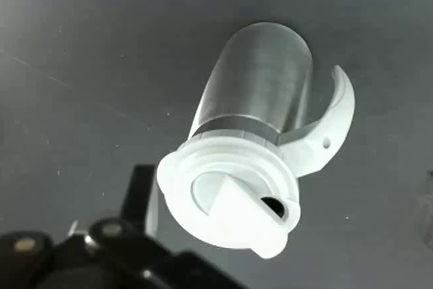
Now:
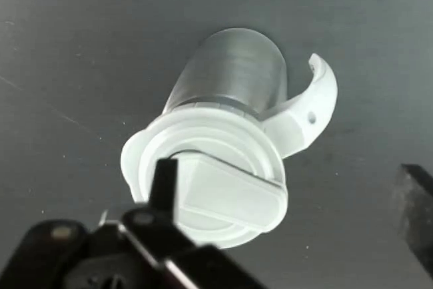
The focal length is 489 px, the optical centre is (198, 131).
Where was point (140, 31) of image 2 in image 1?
[175, 31]
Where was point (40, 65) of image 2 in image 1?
[88, 67]
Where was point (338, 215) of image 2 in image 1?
[373, 190]
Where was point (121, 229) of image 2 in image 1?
on the gripper
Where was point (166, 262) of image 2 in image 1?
on the gripper
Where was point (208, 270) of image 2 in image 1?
on the gripper
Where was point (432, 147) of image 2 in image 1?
out of view
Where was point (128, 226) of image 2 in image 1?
on the gripper
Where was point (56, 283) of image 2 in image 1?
on the gripper
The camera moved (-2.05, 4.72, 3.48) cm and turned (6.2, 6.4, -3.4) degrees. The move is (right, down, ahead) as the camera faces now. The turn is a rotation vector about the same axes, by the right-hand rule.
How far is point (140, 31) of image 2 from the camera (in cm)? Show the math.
Match in image 1: (175, 31)
Lens distortion: small
Without the rotation = (175, 31) rotated by (-6.2, -6.4, 3.4) degrees = (125, 82)
Disparity in y = 82 - 31 = 51 px
Pixels from centre = 82 - 131 = -49 px
Depth = (focal length * move down - pixels from centre * move ahead) / disparity = (489 * 4.72 - (-49) * 3.48) / 51 = (2308.08 - (-170.52)) / 51 = 2478.6 / 51 = 48.6 cm
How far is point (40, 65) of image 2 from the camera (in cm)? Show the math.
Match in image 1: (88, 67)
Lens distortion: small
Without the rotation = (88, 67) rotated by (-6.2, -6.4, 3.4) degrees = (33, 111)
Disparity in y = 111 - 65 = 46 px
Pixels from centre = 111 - 131 = -20 px
Depth = (focal length * move down - pixels from centre * move ahead) / disparity = (489 * 4.72 - (-20) * 3.48) / 46 = (2308.08 - (-69.6)) / 46 = 2377.68 / 46 = 51.7 cm
